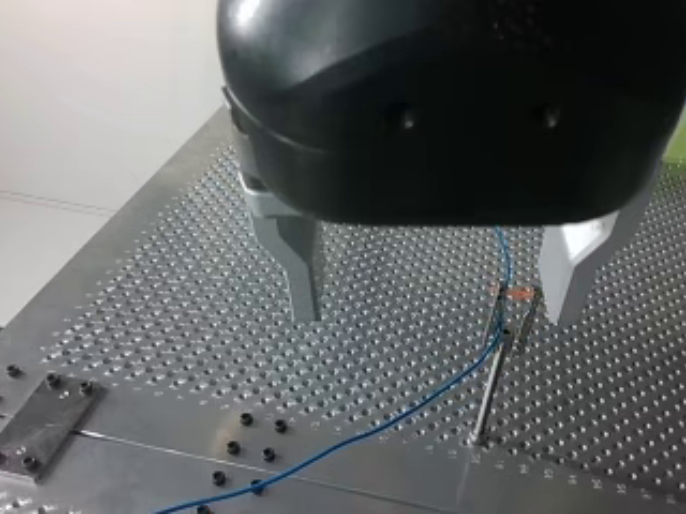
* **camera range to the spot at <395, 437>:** 550 millimetres
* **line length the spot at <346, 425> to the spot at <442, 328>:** 163 millimetres
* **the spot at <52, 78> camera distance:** 1772 millimetres
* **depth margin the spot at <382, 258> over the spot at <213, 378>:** 163 millimetres
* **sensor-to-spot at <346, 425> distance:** 559 millimetres
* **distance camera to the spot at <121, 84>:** 1736 millimetres
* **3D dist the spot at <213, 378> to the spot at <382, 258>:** 255 millimetres
